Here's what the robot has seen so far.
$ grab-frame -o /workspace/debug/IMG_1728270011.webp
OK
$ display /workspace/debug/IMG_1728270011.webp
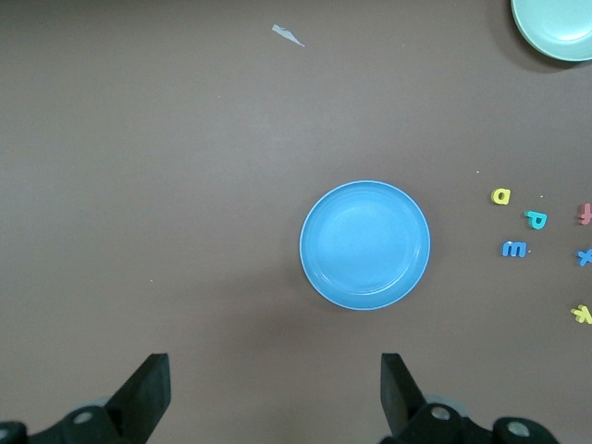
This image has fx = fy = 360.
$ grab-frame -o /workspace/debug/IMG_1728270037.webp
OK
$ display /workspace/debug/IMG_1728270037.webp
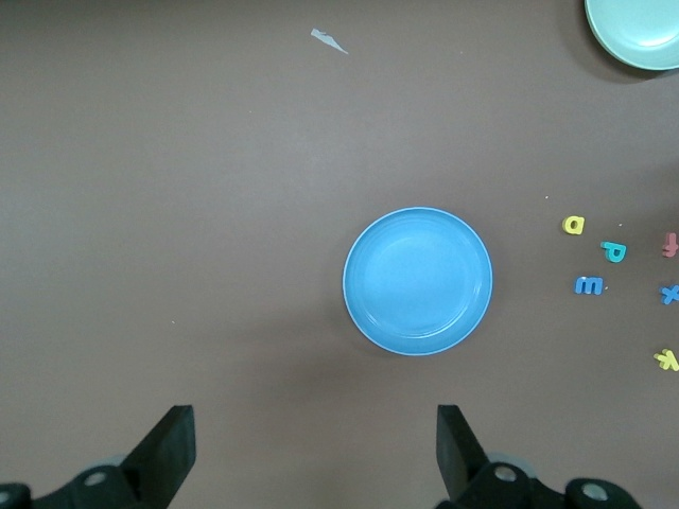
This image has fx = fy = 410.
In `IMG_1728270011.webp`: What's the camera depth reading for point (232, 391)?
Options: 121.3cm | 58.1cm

58.1cm

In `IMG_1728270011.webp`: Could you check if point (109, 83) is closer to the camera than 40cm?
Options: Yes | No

No

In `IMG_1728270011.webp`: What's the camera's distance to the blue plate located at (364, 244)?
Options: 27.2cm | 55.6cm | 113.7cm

55.6cm

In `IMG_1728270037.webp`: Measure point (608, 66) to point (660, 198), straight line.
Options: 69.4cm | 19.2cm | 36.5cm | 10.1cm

19.2cm

